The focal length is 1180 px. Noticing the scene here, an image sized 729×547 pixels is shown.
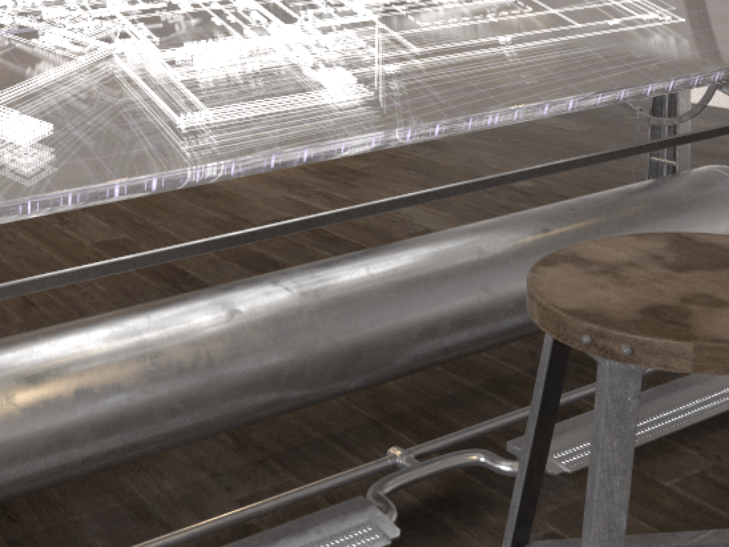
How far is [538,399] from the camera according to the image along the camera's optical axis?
129 cm

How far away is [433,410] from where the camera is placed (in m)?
2.08

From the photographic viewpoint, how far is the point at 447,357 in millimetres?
1787

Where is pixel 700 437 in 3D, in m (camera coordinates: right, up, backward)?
(0.54, -0.26, -1.97)

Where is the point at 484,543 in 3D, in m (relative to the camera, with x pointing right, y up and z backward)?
(0.16, -0.37, -1.69)

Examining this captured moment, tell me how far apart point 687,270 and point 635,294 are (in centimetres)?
9

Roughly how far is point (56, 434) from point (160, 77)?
0.45 meters

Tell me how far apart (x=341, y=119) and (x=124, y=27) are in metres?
0.33

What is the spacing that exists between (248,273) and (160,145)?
1578 millimetres

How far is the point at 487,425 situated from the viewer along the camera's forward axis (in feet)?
6.21

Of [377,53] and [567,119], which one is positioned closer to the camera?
[377,53]

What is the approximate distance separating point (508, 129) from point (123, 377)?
2.92 m

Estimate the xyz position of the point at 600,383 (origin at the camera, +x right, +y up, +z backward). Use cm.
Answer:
(21, -10, -107)

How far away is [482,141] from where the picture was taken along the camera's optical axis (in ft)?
13.2

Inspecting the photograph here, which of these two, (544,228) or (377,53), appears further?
(544,228)

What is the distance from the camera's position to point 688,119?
225cm

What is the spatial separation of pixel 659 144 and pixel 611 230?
0.52 ft

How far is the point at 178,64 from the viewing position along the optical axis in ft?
4.57

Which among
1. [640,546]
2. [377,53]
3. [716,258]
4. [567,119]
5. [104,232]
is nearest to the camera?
[716,258]

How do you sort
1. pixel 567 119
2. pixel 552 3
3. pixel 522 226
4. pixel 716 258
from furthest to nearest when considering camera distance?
pixel 567 119
pixel 522 226
pixel 552 3
pixel 716 258

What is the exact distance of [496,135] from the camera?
13.5 feet

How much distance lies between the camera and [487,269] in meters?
1.79
